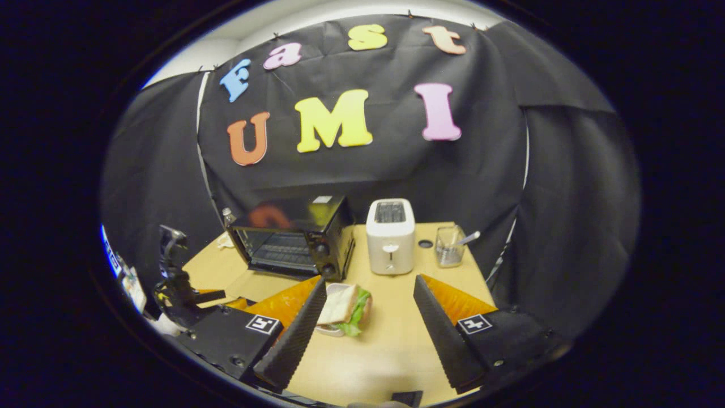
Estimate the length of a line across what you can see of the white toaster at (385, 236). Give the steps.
True span ≈ 10.7 cm
Endpoints: (367, 236), (413, 236)
Span in the image = 413 - 367 = 46 px
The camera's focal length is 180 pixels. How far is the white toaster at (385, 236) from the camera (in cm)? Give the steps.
Distance = focal length · true span / span in the image = 180 · 10.7 / 46 = 41.9 cm
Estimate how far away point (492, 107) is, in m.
0.530
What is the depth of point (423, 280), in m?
0.127
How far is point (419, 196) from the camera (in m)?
0.763
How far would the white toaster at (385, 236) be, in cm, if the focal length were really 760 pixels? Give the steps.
Distance = focal length · true span / span in the image = 760 · 10.7 / 46 = 176.8 cm
